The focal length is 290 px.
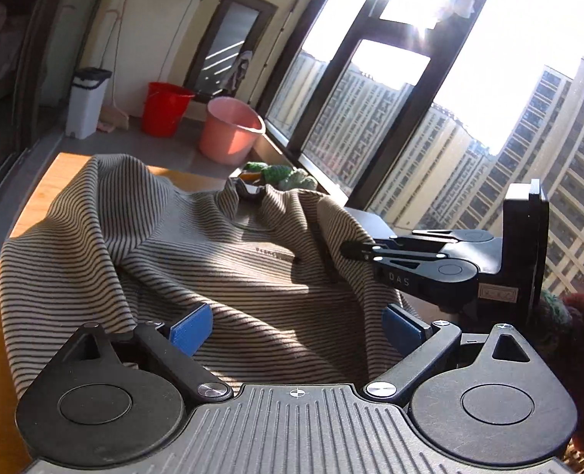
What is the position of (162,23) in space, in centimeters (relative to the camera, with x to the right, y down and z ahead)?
(-90.3, -148.3, 143.8)

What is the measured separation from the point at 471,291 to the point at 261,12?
2356mm

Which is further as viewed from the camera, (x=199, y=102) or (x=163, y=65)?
(x=199, y=102)

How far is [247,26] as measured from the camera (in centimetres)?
176.1

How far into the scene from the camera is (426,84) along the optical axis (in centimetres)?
102.7

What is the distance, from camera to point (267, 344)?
0.17 metres

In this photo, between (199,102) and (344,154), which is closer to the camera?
(344,154)

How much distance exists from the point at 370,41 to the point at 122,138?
5.278 ft

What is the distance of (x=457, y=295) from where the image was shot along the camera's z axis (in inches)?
7.01

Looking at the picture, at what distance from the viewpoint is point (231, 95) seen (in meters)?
2.08

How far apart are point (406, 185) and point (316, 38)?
57.29 inches

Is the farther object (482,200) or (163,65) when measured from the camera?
(163,65)

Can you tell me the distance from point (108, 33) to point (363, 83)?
1697 millimetres

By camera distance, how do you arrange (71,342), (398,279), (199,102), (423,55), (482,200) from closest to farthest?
(71,342)
(398,279)
(482,200)
(423,55)
(199,102)

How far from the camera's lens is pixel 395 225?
4.014 feet

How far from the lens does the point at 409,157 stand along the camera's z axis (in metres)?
1.17

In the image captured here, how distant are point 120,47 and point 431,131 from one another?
1.99 m

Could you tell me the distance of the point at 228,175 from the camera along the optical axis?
170.8cm

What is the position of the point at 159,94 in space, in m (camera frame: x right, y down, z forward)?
(-0.847, -0.912, 1.539)

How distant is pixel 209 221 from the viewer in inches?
11.30

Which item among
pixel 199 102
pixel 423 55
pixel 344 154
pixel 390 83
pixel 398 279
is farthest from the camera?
pixel 199 102

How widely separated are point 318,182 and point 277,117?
92.9 centimetres

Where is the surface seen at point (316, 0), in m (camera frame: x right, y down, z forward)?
(0.187, -1.880, 1.705)
